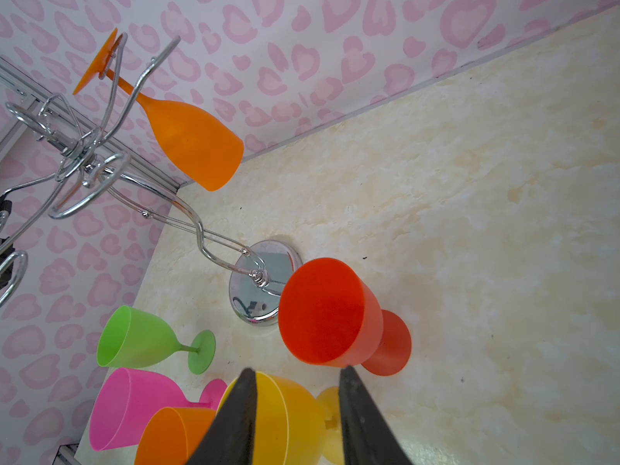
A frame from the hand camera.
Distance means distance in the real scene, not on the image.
Q: distance between the spot at pixel (x=381, y=201) and the spot at pixel (x=597, y=80)?
28.5 centimeters
Tell me whether the spot at pixel (x=597, y=80) is closer to the camera than the spot at pixel (x=319, y=124).
Yes
How far away from the viewer does the spot at pixel (x=12, y=383) sit?
54.6 centimeters
Does the spot at pixel (x=3, y=450) appear closer to the camera than the spot at pixel (x=381, y=201) in this picture?
No
If you stretched a string from the spot at pixel (x=12, y=383) straight to the spot at pixel (x=3, y=450), how long would it be?
12.5 centimeters
At what distance from the camera does the spot at pixel (x=244, y=382) appear?
8.3 centimeters
How far into the scene is the spot at pixel (x=353, y=232), counting from the camera?
43.3 centimeters
how far apart the spot at pixel (x=319, y=124) and the spot at pixel (x=244, y=382)
61.7 centimeters
